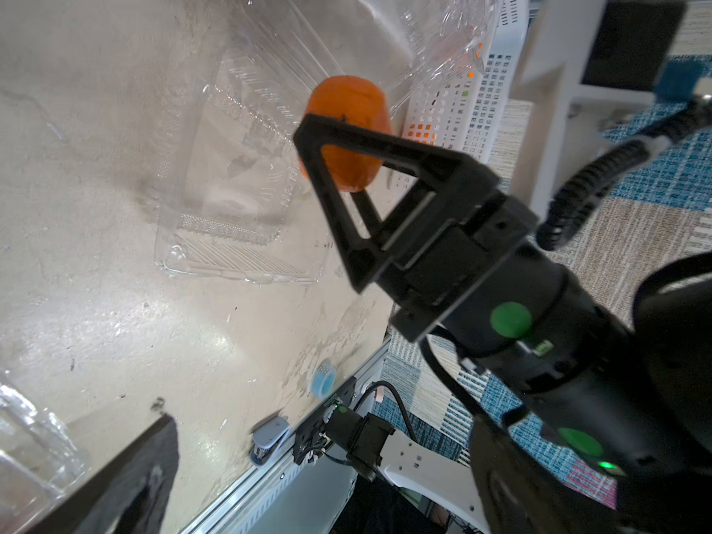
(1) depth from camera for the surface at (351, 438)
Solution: That's 535 millimeters.
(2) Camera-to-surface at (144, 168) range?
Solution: Approximately 170 millimeters.
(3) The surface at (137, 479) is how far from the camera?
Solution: Roughly 67 millimeters.
